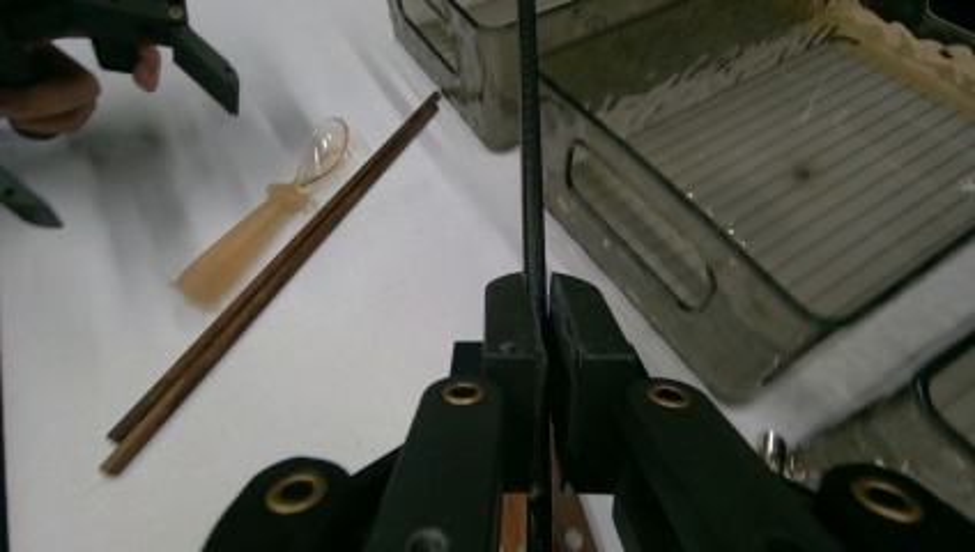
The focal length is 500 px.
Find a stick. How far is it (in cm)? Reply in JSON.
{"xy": [159, 401], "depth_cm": 21.3}
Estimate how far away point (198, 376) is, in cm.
22.1
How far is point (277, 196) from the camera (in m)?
0.268
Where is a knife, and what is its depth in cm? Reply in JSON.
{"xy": [26, 203], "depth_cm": 19.3}
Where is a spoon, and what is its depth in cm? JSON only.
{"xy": [215, 270], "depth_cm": 23.9}
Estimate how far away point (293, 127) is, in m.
0.315
